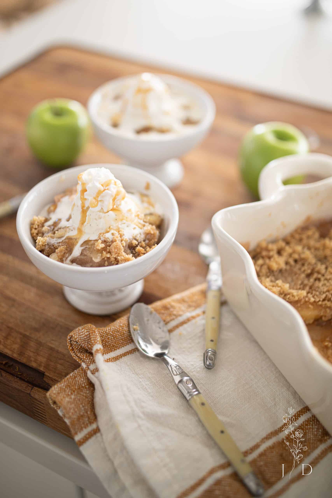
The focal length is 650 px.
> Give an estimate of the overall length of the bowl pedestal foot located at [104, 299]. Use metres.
0.061 m
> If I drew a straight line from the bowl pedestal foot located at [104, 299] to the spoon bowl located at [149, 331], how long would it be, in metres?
0.051 m
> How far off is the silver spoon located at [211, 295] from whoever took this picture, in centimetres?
54.6 cm
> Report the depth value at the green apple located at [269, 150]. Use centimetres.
65.1 cm
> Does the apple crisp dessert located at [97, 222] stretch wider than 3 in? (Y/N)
Y
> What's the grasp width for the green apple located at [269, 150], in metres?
0.073 m
